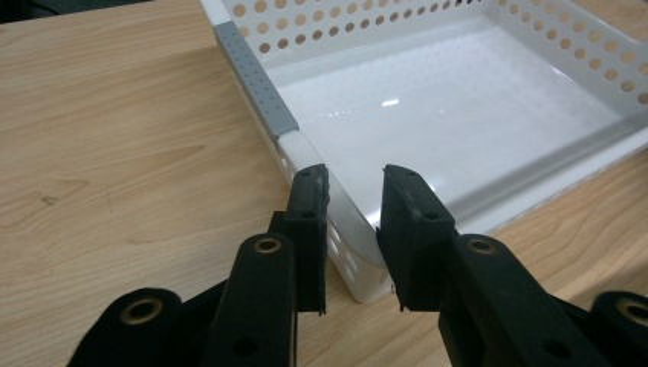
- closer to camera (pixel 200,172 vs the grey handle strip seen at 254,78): the grey handle strip seen at 254,78
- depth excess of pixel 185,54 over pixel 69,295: 10.8 cm
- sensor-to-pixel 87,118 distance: 22.8 cm
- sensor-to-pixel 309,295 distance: 8.1 cm
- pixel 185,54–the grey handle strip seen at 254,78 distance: 17.8 cm
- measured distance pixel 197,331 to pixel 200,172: 16.1 cm
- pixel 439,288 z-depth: 8.1 cm
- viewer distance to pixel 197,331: 6.4 cm
